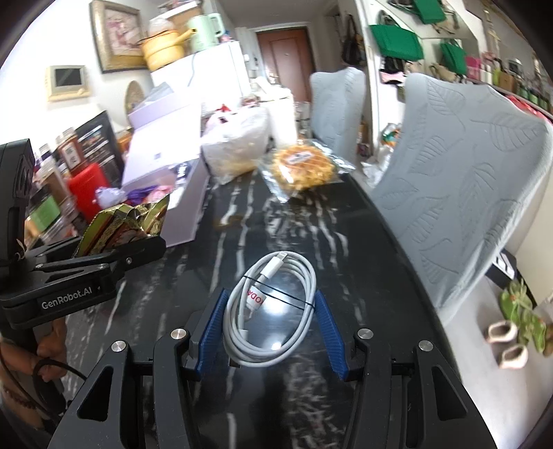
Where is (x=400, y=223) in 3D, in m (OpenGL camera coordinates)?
(0.313, 0.031, -0.452)

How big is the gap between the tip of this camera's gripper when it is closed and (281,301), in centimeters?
6.7

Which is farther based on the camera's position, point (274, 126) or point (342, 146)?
point (342, 146)

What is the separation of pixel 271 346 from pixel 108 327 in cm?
21.3

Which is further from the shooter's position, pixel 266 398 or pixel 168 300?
pixel 168 300

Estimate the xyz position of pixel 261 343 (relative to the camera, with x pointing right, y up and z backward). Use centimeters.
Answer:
(-0.9, -9.2, -16.5)

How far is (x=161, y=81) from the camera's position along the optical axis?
2.672 feet

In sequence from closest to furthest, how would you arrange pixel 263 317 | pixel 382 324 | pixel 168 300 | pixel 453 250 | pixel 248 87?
pixel 382 324
pixel 263 317
pixel 168 300
pixel 453 250
pixel 248 87

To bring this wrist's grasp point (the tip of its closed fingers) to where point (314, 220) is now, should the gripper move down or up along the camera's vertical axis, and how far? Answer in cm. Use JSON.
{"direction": "up", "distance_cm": 5.6}

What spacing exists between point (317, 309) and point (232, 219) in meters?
0.23

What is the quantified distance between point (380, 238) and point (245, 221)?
18.2 cm

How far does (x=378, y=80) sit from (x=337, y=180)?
5.941 feet

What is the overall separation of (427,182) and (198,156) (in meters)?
0.51

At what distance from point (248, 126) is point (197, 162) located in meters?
0.12

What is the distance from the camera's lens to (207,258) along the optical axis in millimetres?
257

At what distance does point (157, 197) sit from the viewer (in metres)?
0.34

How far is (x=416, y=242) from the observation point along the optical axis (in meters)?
0.39

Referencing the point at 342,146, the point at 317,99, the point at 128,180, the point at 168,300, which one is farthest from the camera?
the point at 317,99

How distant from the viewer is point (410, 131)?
411mm

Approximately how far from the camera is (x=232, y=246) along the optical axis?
266 mm

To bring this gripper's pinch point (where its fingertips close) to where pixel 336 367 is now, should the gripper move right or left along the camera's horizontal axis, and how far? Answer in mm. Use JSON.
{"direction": "right", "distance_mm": 24}

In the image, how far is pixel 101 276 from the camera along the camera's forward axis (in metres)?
0.08

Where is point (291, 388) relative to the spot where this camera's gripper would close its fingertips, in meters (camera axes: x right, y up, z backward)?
(0.014, -0.079, -0.002)

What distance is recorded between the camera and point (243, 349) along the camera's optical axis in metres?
0.10

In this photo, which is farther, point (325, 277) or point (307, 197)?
point (307, 197)

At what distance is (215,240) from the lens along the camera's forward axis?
0.28 metres

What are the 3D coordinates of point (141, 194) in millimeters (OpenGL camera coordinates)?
(-264, 84, -369)
